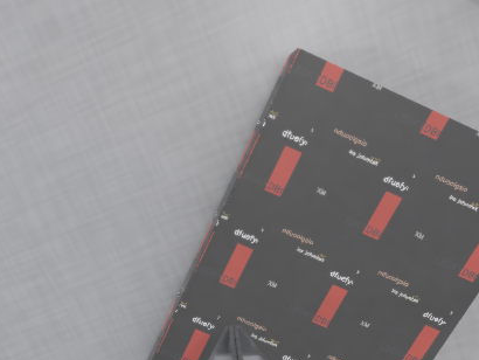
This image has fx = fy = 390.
- How far is the book from my fingertips, in meters? Digits only.
= 0.069
- aim check on the spot at pixel column 134, row 285, tolerance 0.04 m
= No.
- I want to know how far the spot at pixel column 134, row 285 is from the camera. Use meters. Digits only.
= 0.230
